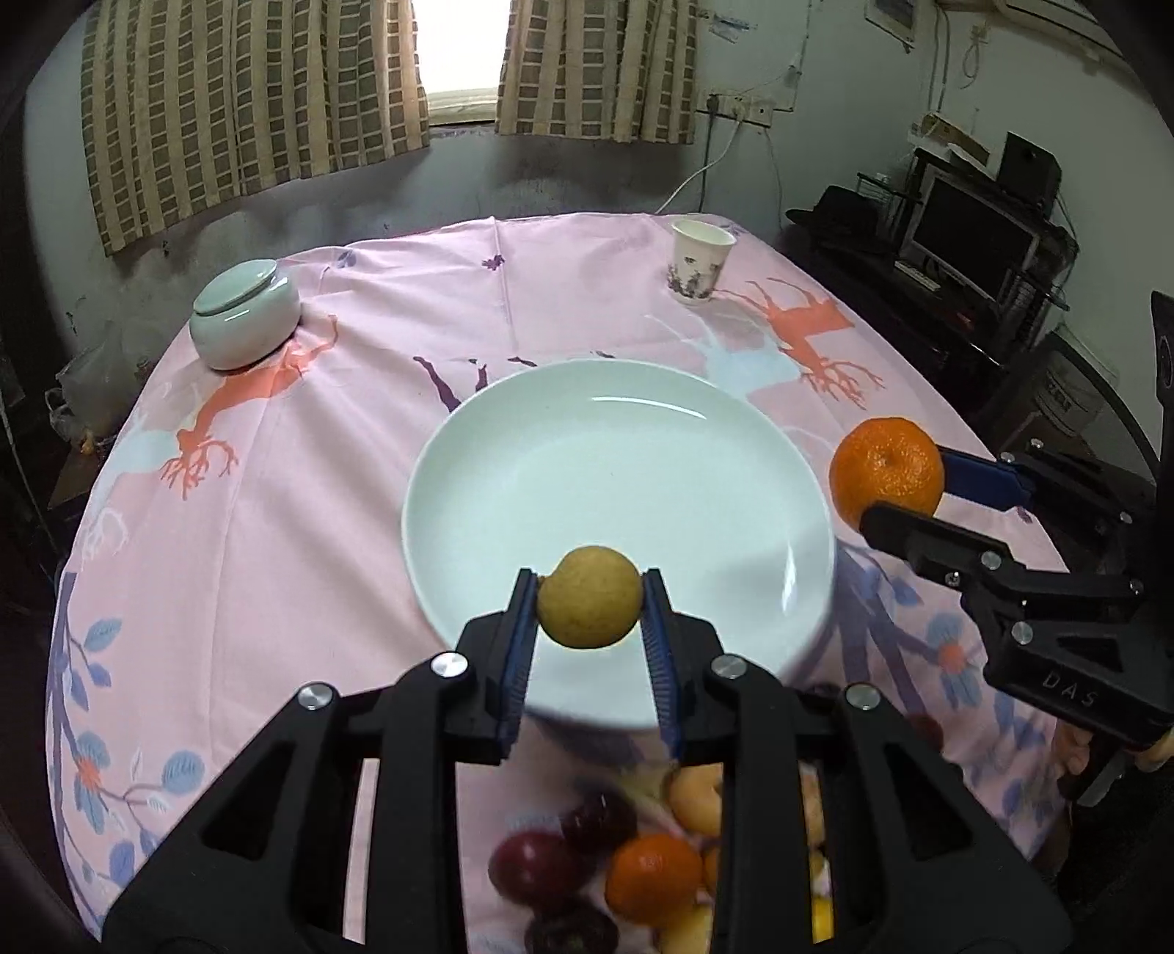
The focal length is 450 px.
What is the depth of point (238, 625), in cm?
20.4
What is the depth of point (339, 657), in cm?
20.6
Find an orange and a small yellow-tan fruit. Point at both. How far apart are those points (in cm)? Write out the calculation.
Orange: at (886, 459), depth ≈ 12.8 cm
Small yellow-tan fruit: at (588, 604), depth ≈ 10.7 cm
Gap in the image plane ≈ 10.7 cm
Depth gap = 12.8 - 10.7 = 2.1 cm
Straight-line distance = sqrt(gap in the image plane^2 + depth gap^2) = sqrt(10.7^2 + 2.1^2) = 10.9 cm
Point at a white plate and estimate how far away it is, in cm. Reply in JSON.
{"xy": [646, 461], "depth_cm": 30.7}
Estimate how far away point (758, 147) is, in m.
0.995
